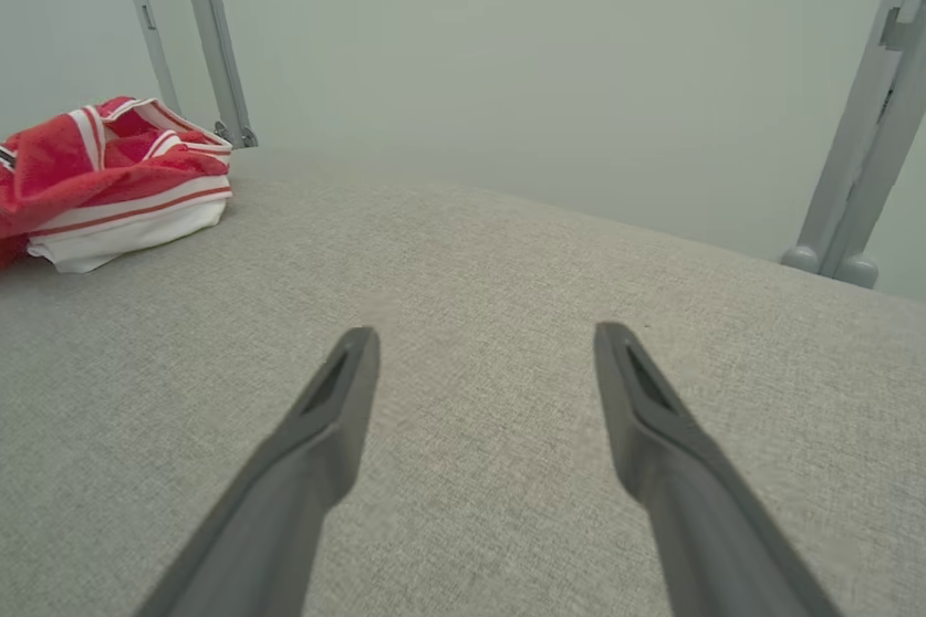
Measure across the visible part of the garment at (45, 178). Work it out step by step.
Actual size ≈ 9.1 cm
Edges: (33, 128), (70, 271)
Size in the image = √((70 - 33)² + (271 - 128)²) = 148 px
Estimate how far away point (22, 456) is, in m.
0.24
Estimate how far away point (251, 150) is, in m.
0.60
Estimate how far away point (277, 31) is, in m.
0.92
